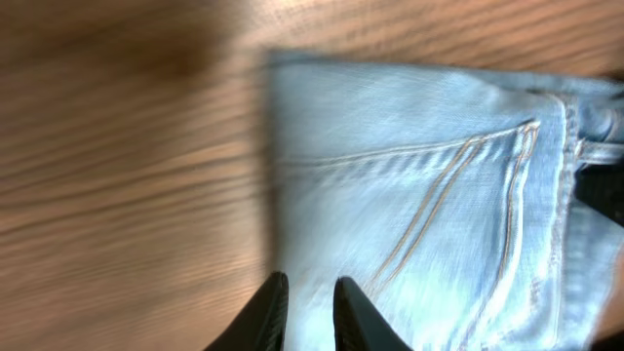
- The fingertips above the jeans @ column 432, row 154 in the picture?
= No
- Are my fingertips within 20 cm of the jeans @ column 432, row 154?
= Yes
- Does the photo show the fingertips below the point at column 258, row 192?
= Yes
